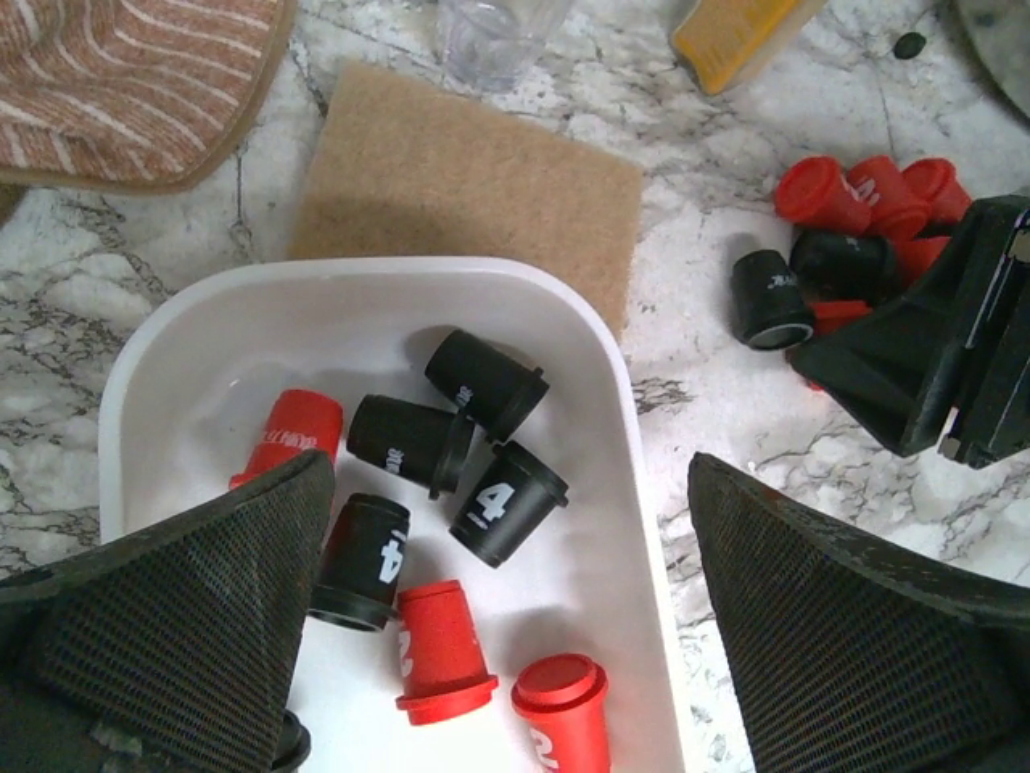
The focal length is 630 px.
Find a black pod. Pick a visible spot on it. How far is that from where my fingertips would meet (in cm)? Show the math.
Where the fingertips would meet: at (488, 465), depth ≈ 15.0 cm
Black pod: at (520, 490), depth ≈ 23.3 cm
Forward = object depth - fingertip depth = 23.3 - 15.0 = 8.3 cm
Right of the fingertips ≈ 0.8 cm
Down from the fingertips ≈ 1.9 cm
Total distance = sqrt(forward^2 + right^2 + down^2) = sqrt(8.3^2 + 0.8^2 + 1.9^2) = 8.6 cm
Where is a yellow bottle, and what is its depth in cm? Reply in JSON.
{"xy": [728, 39], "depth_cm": 31.3}
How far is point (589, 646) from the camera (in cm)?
25.0
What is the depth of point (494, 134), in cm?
28.8
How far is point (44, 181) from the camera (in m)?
0.22
